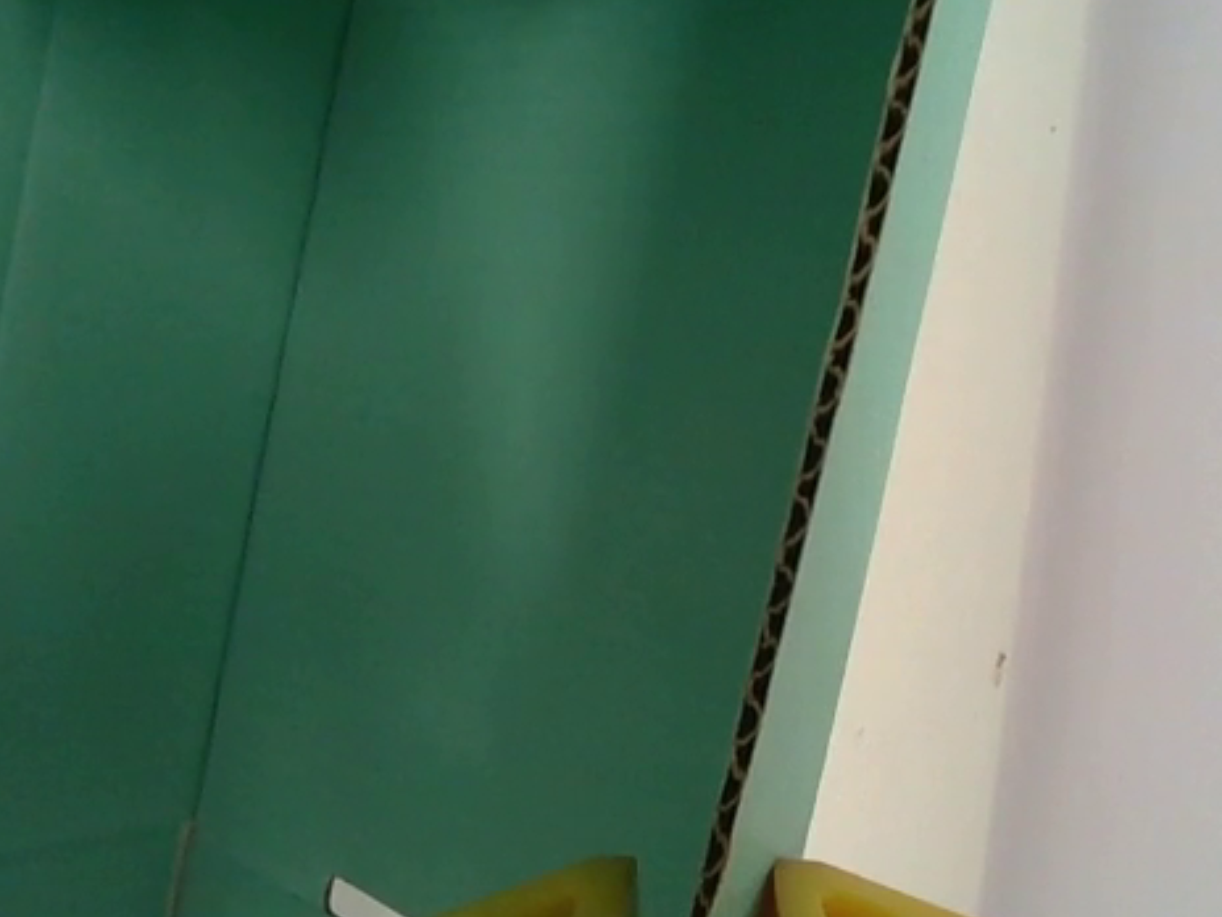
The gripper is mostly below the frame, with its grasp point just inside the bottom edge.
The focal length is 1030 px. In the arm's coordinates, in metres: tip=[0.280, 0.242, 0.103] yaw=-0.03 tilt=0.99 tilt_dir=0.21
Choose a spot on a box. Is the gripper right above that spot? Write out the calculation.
Box: pixel (509, 407)
Where the gripper would land: (164, 675)
Offset right in the picture ~ 0.028 m
Offset up in the picture ~ 0.038 m
Picture right, in the arm's axes = (cos(yaw), sin(yaw)) = (cos(-0.03), sin(-0.03)) = (1.000, -0.030)
Picture up, in the arm's axes = (-sin(yaw), cos(yaw)) = (0.030, 1.000)
Move = offset right * picture right + offset up * picture up = 0.028 * (1.000, -0.030) + 0.038 * (0.030, 1.000) = (0.029, 0.037) m
New position = tip + move = (0.280, 0.242) + (0.029, 0.037) = (0.309, 0.279) m
Distance to move = sqrt(0.029**2 + 0.037**2) = 0.047 m
Lined up (within 0.02 m)? 0.047 >= 0.02, so no
